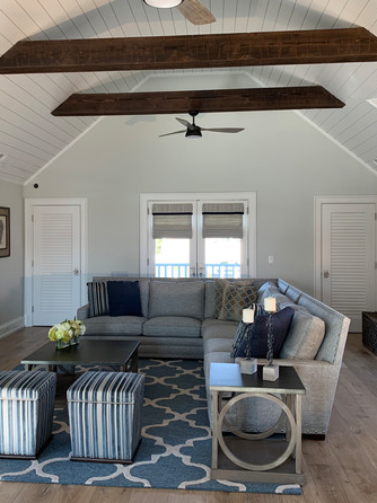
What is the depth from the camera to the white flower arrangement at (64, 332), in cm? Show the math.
Opposite edges: (48, 336), (85, 326)
Physical size across the line of sight: about 35.0 cm
Size in pixels = sqrt((85 - 48)^2 + (336 - 326)^2) = 38 px
Focal length: about 490 px
Depth = focal length * physical size / size in pixels = 490 * 35.0 / 38 = 451.3 cm
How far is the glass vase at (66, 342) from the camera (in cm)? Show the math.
Opposite edges: (54, 343), (81, 337)
Physical size across the line of sight: about 25.2 cm
Size in pixels = sqrt((81 - 54)^2 + (343 - 337)^2) = 28 px
Depth = focal length * physical size / size in pixels = 490 * 25.2 / 28 = 441.0 cm
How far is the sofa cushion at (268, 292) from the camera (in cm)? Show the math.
Opposite edges: (264, 282), (279, 306)
Physical size across the line of sight: about 32.3 cm
Size in pixels = sqrt((279 - 264)^2 + (306 - 282)^2) = 28 px
Depth = focal length * physical size / size in pixels = 490 * 32.3 / 28 = 565.2 cm
